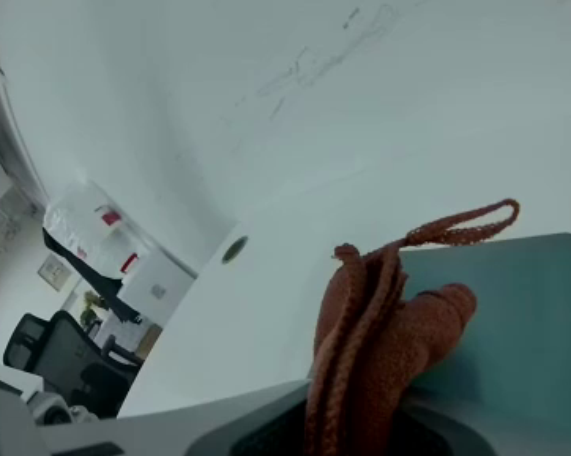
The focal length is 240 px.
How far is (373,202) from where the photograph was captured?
252 mm

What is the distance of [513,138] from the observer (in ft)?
0.540

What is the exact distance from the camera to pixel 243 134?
0.403 meters

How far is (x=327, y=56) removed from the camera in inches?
9.80

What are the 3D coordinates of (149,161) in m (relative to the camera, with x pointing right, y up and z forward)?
(-0.363, 0.177, 0.626)

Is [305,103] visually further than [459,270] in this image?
Yes

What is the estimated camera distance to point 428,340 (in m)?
0.067

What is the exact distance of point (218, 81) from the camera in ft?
1.150

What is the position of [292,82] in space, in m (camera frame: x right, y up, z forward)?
(0.001, 0.187, 0.296)

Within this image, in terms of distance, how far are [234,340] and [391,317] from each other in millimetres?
233

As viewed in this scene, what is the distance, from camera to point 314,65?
0.870 ft

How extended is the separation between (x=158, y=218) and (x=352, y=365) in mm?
964

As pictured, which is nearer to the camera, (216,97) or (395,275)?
(395,275)

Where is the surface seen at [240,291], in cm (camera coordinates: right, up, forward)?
(-6.5, -8.6, 33.3)

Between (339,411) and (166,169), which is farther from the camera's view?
(166,169)

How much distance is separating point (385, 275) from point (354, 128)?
26.2 centimetres

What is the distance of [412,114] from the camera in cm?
24.0

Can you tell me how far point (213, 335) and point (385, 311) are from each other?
28.6 centimetres

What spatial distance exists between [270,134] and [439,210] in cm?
28.1

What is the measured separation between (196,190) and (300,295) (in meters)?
0.470

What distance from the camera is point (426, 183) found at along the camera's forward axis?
0.211 metres

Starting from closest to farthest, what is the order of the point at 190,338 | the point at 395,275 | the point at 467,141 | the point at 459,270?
1. the point at 395,275
2. the point at 459,270
3. the point at 467,141
4. the point at 190,338

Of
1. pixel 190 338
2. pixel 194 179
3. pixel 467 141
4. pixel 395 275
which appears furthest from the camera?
pixel 194 179
